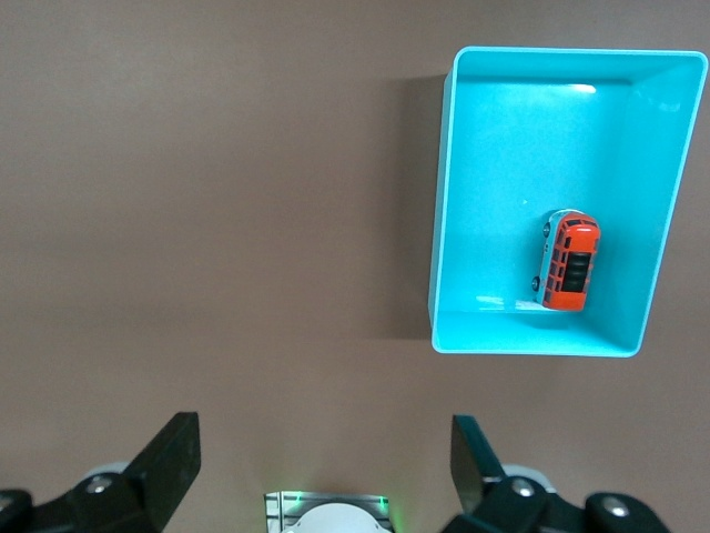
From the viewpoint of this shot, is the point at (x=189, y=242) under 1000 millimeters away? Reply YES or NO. YES
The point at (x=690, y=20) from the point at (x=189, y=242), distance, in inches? Somewhere around 25.6 inches.
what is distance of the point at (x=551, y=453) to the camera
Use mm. Somewhere near 652 millimeters.
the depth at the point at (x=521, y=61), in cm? Its depth is about 43.8 centimeters.
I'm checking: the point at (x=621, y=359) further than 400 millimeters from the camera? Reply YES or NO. YES
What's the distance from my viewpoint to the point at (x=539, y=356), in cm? About 60.6 centimeters.
